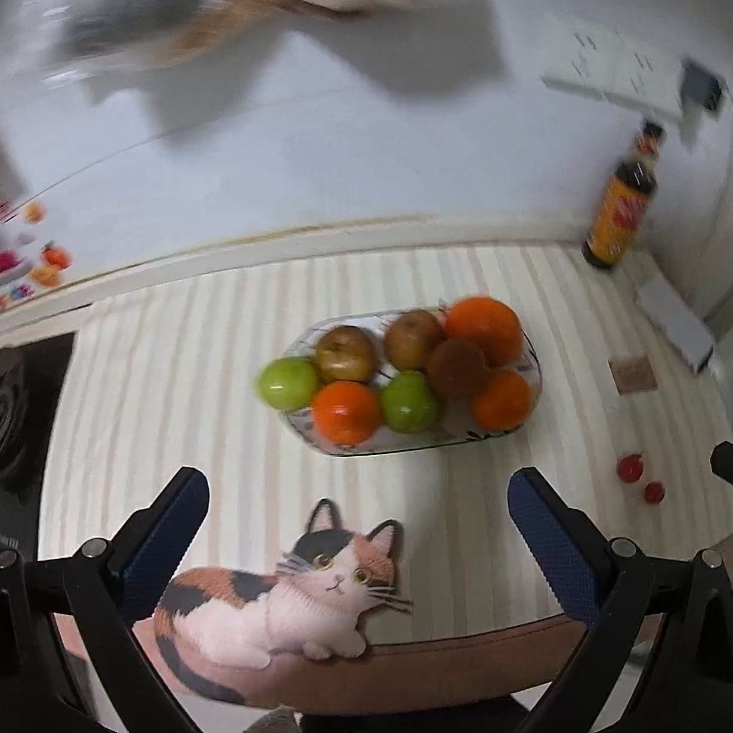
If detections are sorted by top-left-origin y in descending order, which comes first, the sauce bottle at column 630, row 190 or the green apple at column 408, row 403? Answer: the green apple
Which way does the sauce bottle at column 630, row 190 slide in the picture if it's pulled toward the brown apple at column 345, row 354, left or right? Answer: left
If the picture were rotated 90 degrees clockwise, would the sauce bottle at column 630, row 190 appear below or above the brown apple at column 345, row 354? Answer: below
